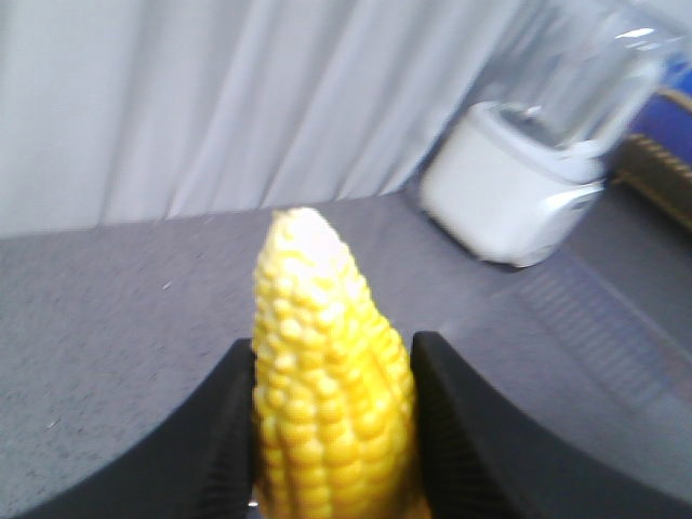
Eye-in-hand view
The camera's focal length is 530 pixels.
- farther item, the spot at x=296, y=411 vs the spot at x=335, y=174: spot at x=335, y=174
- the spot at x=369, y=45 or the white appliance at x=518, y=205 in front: spot at x=369, y=45
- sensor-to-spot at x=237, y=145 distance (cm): 59
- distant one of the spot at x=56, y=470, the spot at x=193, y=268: spot at x=193, y=268
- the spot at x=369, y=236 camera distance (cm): 74
